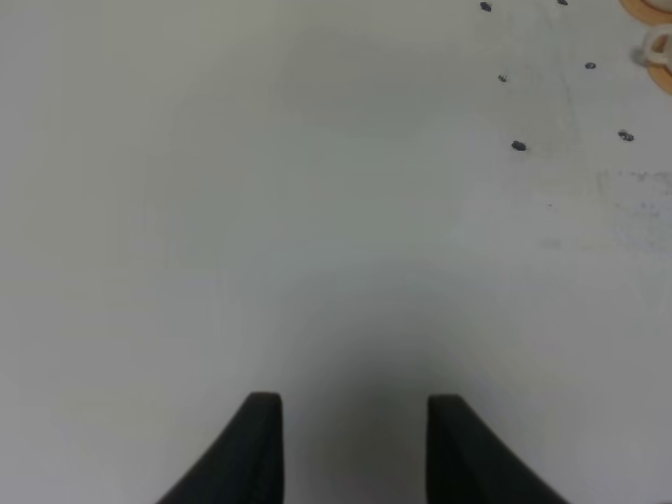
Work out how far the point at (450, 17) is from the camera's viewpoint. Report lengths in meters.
I'd estimate 0.475 meters.
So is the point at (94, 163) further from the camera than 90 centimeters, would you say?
No.
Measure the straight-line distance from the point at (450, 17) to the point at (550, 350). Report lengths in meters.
Roughly 0.259 meters in a straight line.
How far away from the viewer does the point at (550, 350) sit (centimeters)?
It's about 34.3 centimeters away.
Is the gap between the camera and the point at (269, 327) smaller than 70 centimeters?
Yes.
